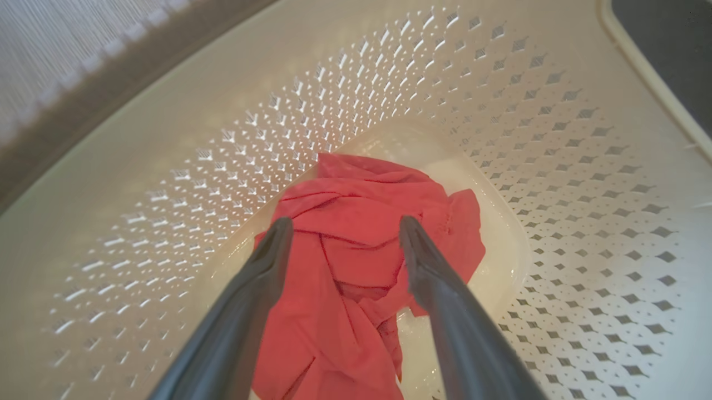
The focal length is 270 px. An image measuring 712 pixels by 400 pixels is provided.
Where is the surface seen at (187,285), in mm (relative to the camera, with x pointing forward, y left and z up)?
(173, 106, -59)

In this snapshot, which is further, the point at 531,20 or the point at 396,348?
the point at 396,348

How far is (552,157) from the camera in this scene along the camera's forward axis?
0.16 metres

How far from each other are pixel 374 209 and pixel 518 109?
0.346 ft

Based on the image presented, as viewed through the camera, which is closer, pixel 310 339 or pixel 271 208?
pixel 310 339

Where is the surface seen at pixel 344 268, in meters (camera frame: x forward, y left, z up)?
(0.187, 0.007, -0.051)

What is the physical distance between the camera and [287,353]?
0.17 metres

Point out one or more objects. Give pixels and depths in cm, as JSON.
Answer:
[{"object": "basket", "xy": [556, 167], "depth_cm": 16.0}, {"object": "clothing", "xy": [356, 222], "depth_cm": 18.6}]

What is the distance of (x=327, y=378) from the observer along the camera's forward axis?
16.9cm

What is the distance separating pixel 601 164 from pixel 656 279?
0.224 ft

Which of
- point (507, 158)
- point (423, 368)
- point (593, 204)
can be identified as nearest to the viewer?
point (593, 204)

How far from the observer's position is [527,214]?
198 millimetres

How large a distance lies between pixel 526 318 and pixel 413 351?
0.09m

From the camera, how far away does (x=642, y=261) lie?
0.461 feet

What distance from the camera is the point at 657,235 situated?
13.1 centimetres

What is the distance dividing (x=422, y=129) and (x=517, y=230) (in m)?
0.11

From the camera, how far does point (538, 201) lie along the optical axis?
0.18 meters

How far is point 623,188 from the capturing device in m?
0.14
